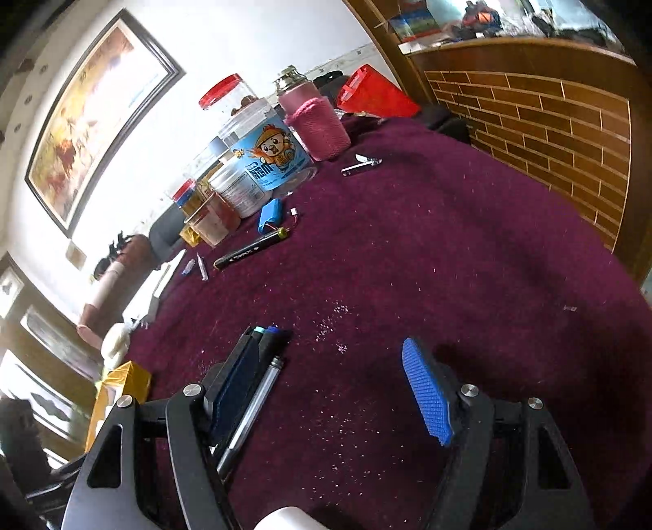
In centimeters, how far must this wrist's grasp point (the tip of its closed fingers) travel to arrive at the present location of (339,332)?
4.6

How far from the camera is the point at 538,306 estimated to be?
10.2cm

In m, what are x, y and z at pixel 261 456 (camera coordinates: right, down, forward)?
(-0.046, 0.126, 0.137)

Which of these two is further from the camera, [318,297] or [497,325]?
[318,297]

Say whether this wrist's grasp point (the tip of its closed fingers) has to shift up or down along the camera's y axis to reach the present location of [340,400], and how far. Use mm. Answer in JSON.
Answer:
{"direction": "down", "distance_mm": 40}

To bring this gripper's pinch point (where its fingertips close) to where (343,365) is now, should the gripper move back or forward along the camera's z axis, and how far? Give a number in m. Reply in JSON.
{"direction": "forward", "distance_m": 0.027}

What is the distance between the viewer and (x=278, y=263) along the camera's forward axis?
28.5 centimetres

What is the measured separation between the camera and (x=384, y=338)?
153mm

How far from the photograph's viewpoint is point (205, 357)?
0.248 metres

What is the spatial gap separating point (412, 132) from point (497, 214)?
198 millimetres

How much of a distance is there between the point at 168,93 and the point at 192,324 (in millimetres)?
1766

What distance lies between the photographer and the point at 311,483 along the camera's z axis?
0.110 metres

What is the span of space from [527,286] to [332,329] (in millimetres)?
136

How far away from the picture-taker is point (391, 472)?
9.6 cm

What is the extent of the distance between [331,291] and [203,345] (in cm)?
17.8

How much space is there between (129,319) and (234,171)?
483 mm

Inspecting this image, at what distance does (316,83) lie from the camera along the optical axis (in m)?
1.219

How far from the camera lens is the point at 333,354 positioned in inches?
6.54

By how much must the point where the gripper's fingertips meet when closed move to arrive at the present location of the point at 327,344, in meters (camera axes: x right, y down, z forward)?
(-0.002, 0.012, 0.045)

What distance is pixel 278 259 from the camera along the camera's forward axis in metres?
0.291

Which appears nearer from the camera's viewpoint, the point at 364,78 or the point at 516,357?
the point at 516,357

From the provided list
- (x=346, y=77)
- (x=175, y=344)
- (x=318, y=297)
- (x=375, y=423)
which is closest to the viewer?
(x=375, y=423)

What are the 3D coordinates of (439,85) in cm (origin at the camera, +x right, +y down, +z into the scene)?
(49.8, -85.1, 79.0)

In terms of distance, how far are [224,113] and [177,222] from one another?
1.445m

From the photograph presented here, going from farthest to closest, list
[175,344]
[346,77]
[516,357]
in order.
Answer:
[346,77] → [175,344] → [516,357]

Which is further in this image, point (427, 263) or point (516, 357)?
point (427, 263)

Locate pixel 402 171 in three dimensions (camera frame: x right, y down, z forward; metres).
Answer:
(0.085, -0.119, 0.258)
